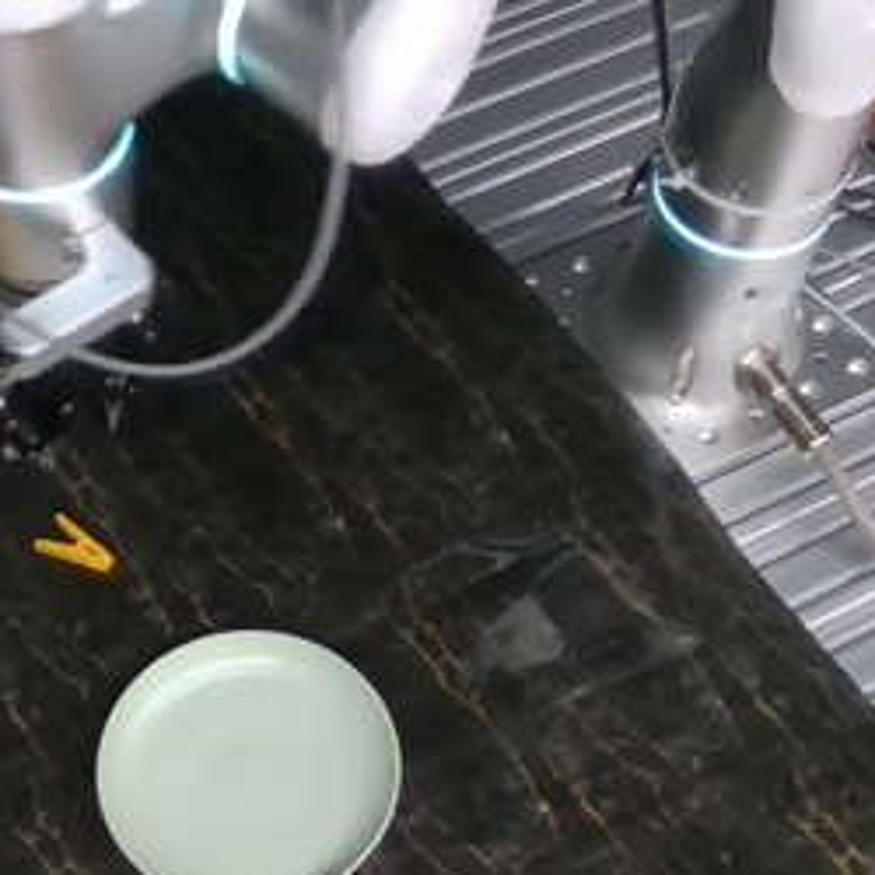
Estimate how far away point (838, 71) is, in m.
0.94
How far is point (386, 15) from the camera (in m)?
0.69
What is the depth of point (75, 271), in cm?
81.7
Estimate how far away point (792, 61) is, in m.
0.93
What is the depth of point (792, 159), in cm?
100.1
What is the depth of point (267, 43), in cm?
71.2
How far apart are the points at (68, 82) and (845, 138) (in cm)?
53.5
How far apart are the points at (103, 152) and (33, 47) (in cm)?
9.1
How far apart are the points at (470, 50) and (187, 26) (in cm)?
12.8
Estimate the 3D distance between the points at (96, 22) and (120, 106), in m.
0.07
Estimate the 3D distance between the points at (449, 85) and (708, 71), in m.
0.33
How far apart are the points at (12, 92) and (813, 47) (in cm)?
47.8
